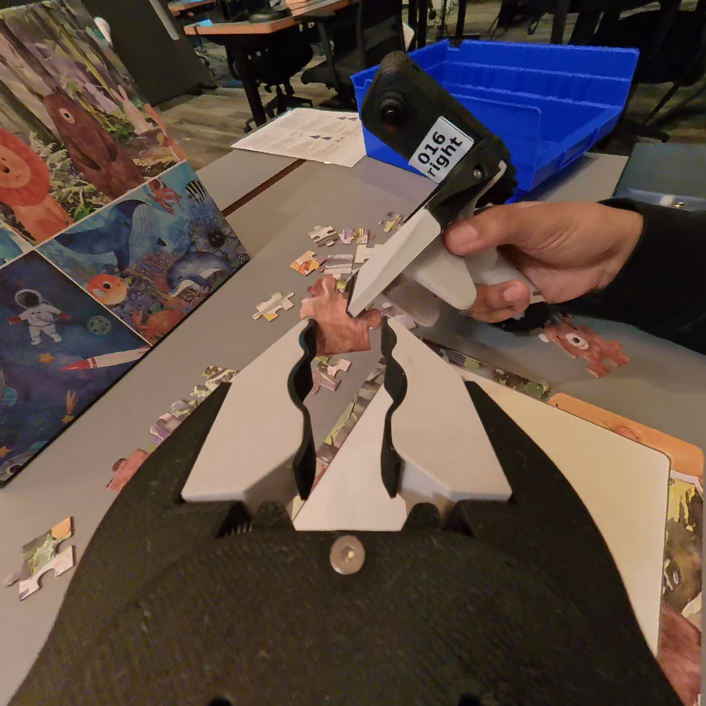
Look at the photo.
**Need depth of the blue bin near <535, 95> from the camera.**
431 mm.

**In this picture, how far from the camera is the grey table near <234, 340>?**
289 mm.

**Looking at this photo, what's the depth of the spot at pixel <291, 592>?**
46 mm.

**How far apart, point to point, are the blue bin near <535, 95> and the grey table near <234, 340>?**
544 mm.

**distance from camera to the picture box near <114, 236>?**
256 mm.

